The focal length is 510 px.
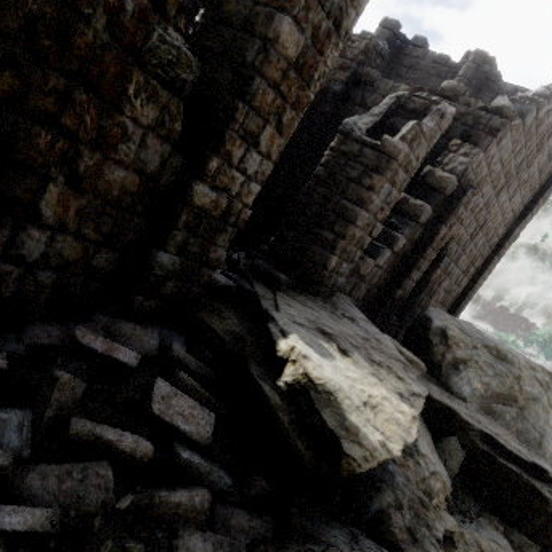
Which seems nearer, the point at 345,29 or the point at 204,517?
the point at 204,517

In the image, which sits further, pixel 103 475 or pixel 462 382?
pixel 462 382

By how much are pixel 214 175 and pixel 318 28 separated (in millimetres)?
2083

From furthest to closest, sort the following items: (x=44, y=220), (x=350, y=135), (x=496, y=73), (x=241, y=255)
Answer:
(x=496, y=73) → (x=241, y=255) → (x=350, y=135) → (x=44, y=220)

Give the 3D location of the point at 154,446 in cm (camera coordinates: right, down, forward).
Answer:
(-128, 181, 510)

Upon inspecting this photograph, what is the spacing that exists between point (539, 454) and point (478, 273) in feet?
29.0

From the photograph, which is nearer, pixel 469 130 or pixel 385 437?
pixel 385 437

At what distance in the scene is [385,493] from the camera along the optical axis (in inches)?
311

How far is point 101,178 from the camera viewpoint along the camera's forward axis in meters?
5.61

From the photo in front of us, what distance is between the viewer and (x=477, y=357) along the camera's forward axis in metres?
15.8

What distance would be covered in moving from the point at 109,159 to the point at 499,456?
1229 cm

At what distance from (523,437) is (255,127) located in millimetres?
14009

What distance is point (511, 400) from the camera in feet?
53.5

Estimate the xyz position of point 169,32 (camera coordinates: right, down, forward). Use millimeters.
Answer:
(-1124, -2403, 5460)

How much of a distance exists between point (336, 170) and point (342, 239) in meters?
1.38

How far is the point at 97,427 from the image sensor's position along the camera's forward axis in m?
4.51

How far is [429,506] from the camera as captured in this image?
819 cm

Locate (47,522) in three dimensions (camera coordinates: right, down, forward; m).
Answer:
(-1.82, 1.97, 3.64)

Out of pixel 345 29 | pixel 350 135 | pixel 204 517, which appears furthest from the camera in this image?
pixel 350 135

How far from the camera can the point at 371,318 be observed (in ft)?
50.5

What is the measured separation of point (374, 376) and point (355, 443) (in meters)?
2.75

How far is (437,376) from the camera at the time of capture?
15.0 metres

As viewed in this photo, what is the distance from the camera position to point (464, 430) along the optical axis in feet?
43.6
